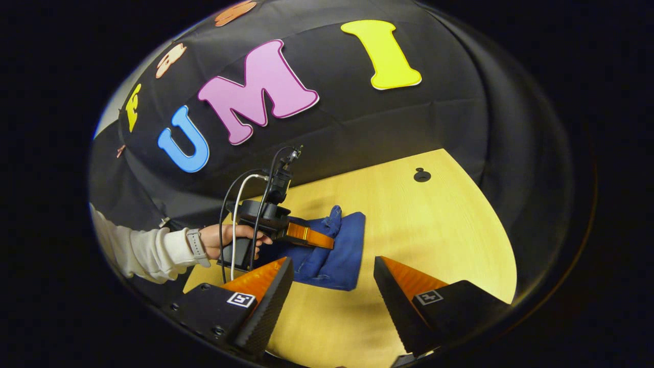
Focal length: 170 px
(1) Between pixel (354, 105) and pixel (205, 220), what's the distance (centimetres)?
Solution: About 119.2 centimetres
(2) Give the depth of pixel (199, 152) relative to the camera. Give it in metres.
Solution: About 0.548 metres
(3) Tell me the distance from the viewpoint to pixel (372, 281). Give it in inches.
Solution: About 10.8 inches
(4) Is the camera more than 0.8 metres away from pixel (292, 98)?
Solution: No
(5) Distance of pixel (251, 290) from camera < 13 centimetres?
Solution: Yes
